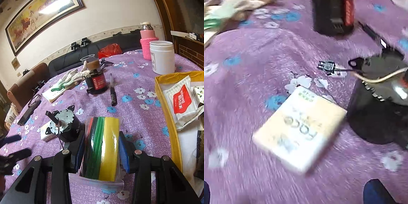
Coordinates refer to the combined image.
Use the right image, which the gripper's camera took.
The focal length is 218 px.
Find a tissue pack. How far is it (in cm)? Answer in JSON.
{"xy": [300, 127], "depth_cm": 16.4}
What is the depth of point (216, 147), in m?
0.176
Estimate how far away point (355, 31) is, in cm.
27.5
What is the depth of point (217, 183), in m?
0.157
